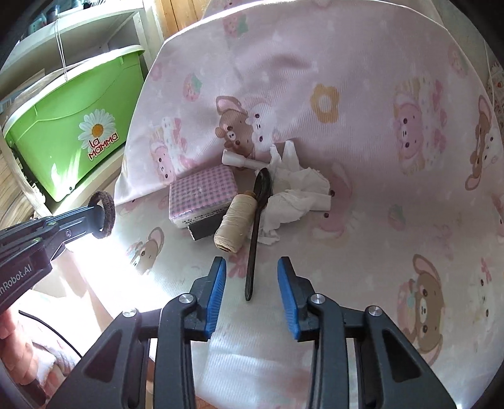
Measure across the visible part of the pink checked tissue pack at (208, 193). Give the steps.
True size: about 7.3 cm
Endpoints: (168, 208), (236, 183)
Size in pixels = sqrt((236 - 168)^2 + (208 - 183)^2) = 72 px
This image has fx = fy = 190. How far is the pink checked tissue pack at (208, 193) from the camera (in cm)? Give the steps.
Distance from the camera = focal length * true size / size in pixels = 190 * 7.3 / 72 = 19.3 cm
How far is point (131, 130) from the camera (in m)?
0.20
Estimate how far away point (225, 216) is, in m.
0.16
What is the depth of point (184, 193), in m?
0.19
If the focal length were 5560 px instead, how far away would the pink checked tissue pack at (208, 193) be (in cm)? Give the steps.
Distance from the camera = focal length * true size / size in pixels = 5560 * 7.3 / 72 = 563.7 cm
